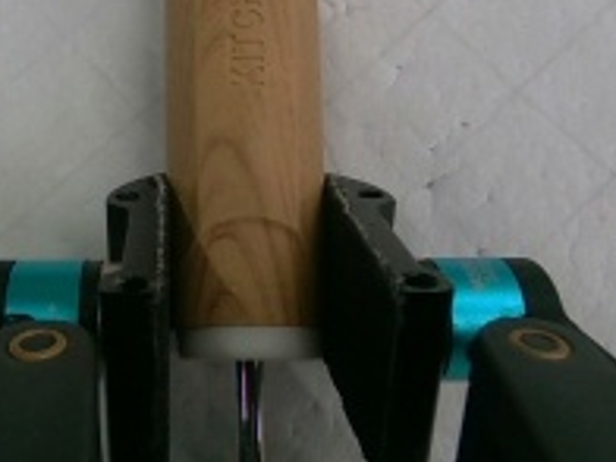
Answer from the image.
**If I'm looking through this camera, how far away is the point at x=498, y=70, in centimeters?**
Approximately 11.9 centimeters.

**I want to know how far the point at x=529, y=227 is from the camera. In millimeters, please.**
Approximately 115 millimeters.

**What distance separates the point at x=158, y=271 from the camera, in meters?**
Approximately 0.071 meters.

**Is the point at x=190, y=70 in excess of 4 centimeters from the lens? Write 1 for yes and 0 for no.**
1

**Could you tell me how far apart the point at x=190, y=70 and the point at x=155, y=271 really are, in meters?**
Approximately 0.033 meters.

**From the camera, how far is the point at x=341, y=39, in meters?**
Approximately 0.118 meters.

